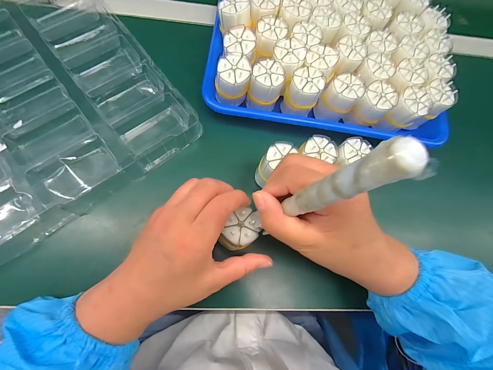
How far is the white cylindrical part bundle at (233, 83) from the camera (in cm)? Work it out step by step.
Endpoints: (236, 53), (228, 105)
Physical span ~ 6.4 cm
Apparent span = sqrt((236 - 228)**2 + (105 - 53)**2) = 53 px
Focal length ~ 240 px
Distance from the camera = focal length * physical span / apparent span = 240 * 6.4 / 53 = 29.0 cm
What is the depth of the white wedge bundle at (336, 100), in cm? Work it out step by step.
Endpoints: (352, 74), (315, 118)
Physical span ~ 7.3 cm
Apparent span = sqrt((352 - 315)**2 + (118 - 74)**2) = 57 px
Distance from the camera = focal length * physical span / apparent span = 240 * 7.3 / 57 = 30.7 cm
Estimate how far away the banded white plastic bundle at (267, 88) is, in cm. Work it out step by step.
Endpoints: (272, 59), (261, 109)
Physical span ~ 6.4 cm
Apparent span = sqrt((272 - 261)**2 + (109 - 59)**2) = 51 px
Distance from the camera = focal length * physical span / apparent span = 240 * 6.4 / 51 = 30.1 cm
